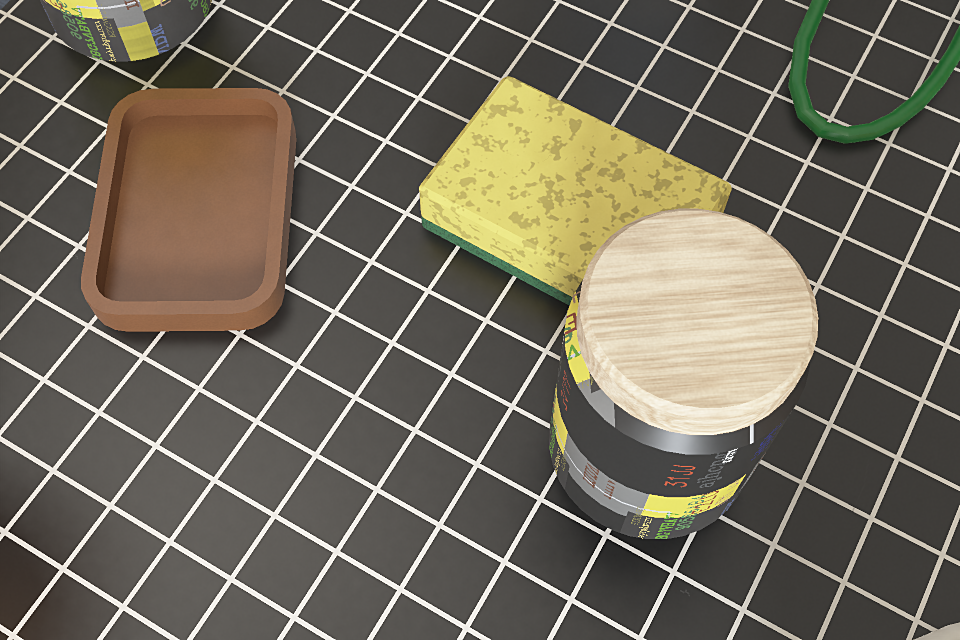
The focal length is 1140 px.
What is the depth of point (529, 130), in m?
0.41
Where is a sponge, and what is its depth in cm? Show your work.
Position in the image: (551, 187)
Edges: (530, 284), (608, 124)
Span in pixels = sqrt((608 - 530)^2 + (284 - 124)^2) = 178 px
True span: about 6.5 cm
Distance = focal length * true span / span in pixels = 1140 * 6.5 / 178 = 41.6 cm
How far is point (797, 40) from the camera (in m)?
0.46
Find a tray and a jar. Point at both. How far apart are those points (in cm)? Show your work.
Tray: at (192, 211), depth: about 42.4 cm
Jar: at (678, 370), depth: about 28.5 cm
Difference in the image plane: about 16.6 cm
Depth difference = 42.4 - 28.5 = 13.9 cm
Straight-line distance = sqrt(difference in the image plane^2 + depth difference^2) = sqrt(16.6^2 + 13.9^2) = 21.7 cm
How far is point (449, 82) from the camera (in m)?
0.46
